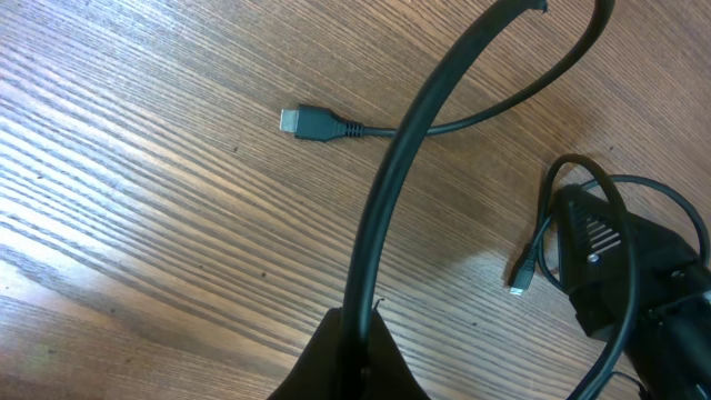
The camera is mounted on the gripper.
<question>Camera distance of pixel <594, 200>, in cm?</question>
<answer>24.2 cm</answer>
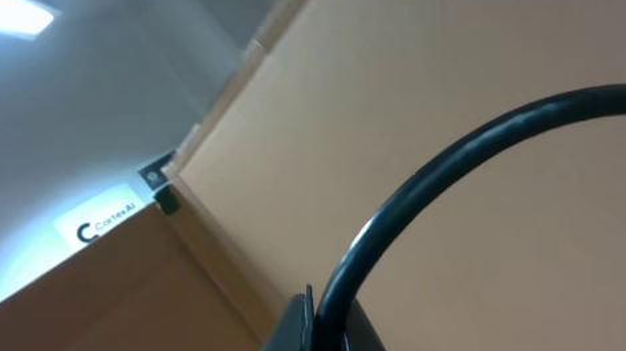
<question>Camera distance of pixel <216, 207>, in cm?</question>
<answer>97.7 cm</answer>
